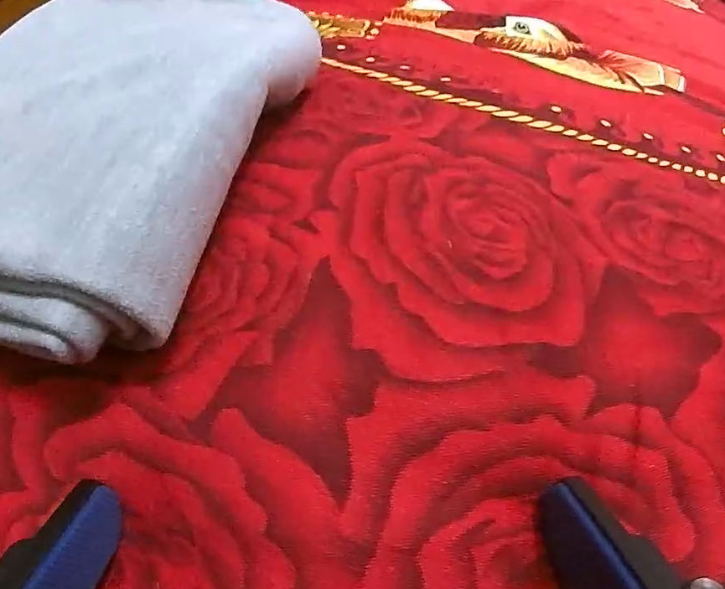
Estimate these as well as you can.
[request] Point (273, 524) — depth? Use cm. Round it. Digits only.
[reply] 9
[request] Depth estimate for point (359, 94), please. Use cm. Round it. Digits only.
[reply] 21
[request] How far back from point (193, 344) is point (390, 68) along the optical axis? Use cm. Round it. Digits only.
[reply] 12
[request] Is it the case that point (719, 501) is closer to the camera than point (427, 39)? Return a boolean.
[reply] True
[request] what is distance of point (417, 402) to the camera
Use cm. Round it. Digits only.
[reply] 11
